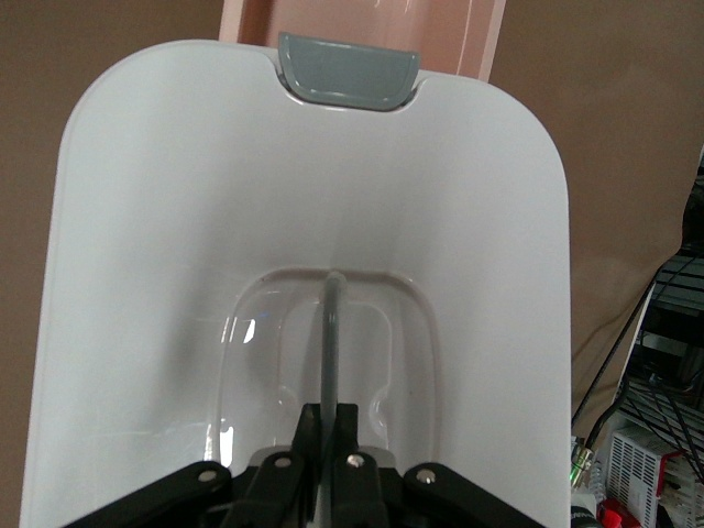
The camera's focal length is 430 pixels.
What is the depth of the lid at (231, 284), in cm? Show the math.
Real span ≈ 20.9 cm
Opposite edges: (44, 284), (569, 284)
Apparent span = 569 - 44 = 525 px
Distance from the camera = focal length × real span / apparent span = 430 × 20.9 / 525 = 17.1 cm
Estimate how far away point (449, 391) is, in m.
0.201
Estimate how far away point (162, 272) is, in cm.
17.6
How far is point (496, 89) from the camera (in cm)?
18.4
